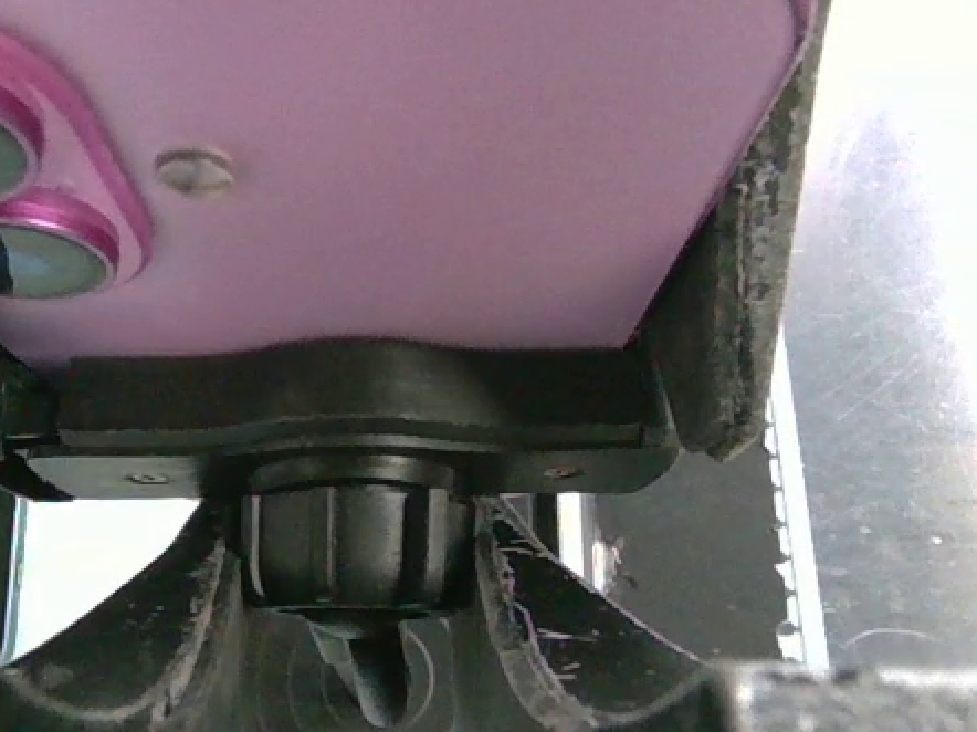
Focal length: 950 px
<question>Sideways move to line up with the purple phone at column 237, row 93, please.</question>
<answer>Left: 0.7 centimetres.</answer>
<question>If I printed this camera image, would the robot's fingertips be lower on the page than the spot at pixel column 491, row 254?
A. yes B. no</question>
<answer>A</answer>
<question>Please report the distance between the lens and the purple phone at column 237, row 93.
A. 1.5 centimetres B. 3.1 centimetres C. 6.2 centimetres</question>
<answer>C</answer>
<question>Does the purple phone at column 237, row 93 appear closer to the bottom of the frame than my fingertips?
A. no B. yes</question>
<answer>A</answer>
